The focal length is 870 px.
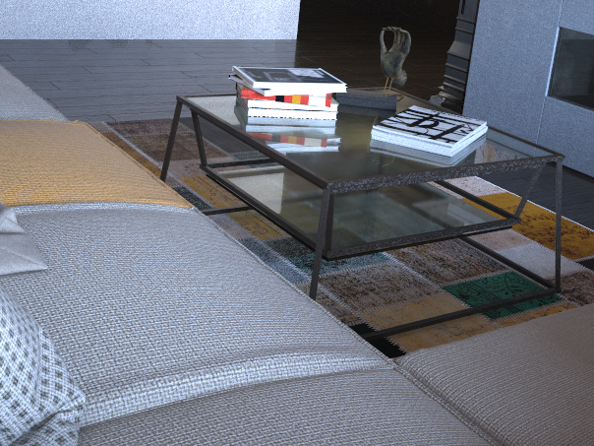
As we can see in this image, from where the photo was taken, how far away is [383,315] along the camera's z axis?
2.19 m

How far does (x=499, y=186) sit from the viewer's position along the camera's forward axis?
129 inches

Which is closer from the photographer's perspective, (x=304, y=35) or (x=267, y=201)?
(x=267, y=201)

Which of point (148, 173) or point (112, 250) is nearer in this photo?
point (112, 250)

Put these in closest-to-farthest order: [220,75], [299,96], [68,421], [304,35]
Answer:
[68,421] → [299,96] → [220,75] → [304,35]

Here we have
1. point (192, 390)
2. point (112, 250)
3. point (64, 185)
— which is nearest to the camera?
point (192, 390)

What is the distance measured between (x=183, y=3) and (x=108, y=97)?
5.46 feet

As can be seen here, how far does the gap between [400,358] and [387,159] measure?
85cm

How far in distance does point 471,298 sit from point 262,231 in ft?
2.20

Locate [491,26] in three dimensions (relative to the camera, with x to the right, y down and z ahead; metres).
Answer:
(0.88, -0.89, 3.84)

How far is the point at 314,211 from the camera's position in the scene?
2296 mm

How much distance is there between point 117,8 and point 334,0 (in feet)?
10.8

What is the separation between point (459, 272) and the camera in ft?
8.13

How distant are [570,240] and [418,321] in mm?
918

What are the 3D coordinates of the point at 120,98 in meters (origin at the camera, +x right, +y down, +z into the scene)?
(-0.79, -0.56, 3.97)

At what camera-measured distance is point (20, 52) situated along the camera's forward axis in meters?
4.67

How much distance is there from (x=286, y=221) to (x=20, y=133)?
642 millimetres

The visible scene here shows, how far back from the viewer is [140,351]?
114cm

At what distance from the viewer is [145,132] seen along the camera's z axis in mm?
3484

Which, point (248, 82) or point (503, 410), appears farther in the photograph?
point (248, 82)

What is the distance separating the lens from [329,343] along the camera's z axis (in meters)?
1.28

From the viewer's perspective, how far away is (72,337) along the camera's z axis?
1.15 metres

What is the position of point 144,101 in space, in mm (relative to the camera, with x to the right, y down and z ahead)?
(-687, -546, 3963)
